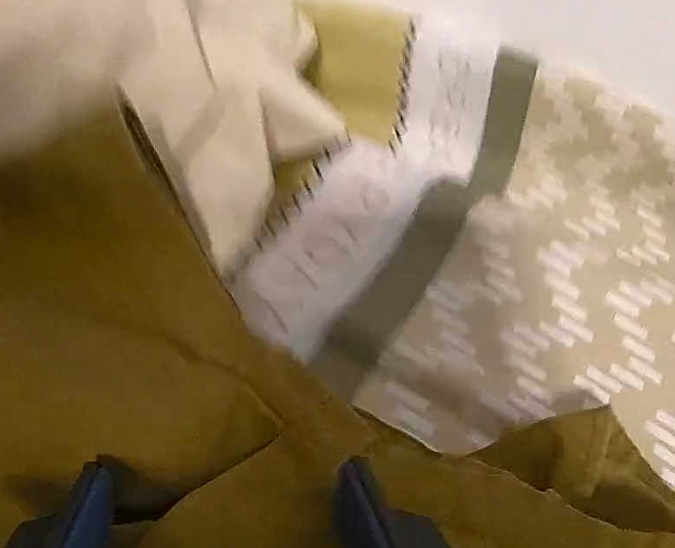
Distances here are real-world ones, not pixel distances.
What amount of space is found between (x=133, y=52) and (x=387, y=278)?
0.14m

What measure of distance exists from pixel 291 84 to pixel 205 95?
46 millimetres

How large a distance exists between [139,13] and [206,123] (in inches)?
2.32

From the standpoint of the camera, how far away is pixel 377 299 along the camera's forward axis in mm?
222

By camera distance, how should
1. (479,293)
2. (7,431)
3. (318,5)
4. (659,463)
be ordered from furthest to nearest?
(318,5), (479,293), (659,463), (7,431)

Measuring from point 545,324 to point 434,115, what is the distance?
143mm

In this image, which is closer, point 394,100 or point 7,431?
point 7,431

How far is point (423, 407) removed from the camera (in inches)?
7.44

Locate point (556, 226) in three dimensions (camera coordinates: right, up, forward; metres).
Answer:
(0.127, 0.030, 0.296)

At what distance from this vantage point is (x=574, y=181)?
290 mm

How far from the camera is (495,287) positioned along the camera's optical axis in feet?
0.80

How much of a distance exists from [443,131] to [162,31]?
17.3 cm

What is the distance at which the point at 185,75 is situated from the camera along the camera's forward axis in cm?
20.0

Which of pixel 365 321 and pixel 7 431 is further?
pixel 365 321

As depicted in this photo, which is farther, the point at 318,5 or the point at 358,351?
the point at 318,5

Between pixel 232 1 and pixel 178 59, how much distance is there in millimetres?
61

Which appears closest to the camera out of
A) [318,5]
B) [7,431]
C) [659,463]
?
[7,431]

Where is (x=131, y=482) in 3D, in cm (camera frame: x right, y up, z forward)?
(-4.2, -4.3, 10.0)

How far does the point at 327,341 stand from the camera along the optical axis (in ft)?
0.67

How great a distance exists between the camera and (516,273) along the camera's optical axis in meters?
0.26

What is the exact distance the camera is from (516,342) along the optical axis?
0.22 meters

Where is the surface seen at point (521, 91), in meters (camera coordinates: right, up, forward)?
(0.108, 0.105, 0.288)

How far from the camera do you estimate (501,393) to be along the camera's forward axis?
0.20 m
